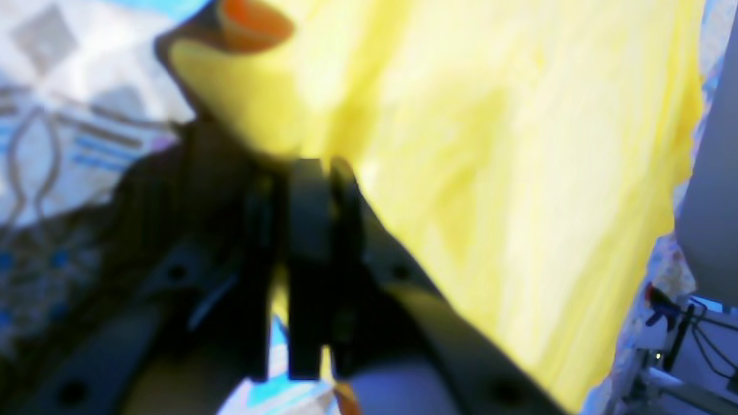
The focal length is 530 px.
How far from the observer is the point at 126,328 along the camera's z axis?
6.9 centimetres

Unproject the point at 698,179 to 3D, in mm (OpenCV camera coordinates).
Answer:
(493, -42, 865)

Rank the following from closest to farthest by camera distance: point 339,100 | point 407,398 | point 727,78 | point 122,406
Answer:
point 122,406, point 407,398, point 339,100, point 727,78

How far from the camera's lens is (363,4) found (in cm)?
12.2

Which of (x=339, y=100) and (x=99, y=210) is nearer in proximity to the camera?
(x=99, y=210)

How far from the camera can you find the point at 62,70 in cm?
7.4

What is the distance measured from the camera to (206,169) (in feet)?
0.325

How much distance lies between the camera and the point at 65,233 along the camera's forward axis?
8.0 cm

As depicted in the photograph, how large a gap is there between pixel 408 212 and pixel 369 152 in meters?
0.033

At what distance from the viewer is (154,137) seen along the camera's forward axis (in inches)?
3.54

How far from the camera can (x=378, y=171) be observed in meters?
0.145

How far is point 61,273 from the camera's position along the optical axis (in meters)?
0.081

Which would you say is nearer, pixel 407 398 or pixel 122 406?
pixel 122 406

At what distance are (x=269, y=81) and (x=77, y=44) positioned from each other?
38 millimetres

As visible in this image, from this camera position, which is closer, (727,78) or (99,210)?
(99,210)

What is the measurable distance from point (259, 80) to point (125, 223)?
38mm

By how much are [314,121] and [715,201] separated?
93.0 cm

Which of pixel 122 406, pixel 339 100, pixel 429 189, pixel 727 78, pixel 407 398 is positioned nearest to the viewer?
pixel 122 406

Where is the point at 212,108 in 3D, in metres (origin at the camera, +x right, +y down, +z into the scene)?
(-0.030, -0.019, 0.098)

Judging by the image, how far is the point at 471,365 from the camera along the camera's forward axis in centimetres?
7.0

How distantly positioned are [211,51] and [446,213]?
0.364ft

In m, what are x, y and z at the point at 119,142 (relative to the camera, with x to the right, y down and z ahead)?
(-0.042, -0.011, 0.084)

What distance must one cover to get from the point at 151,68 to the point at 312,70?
37 millimetres
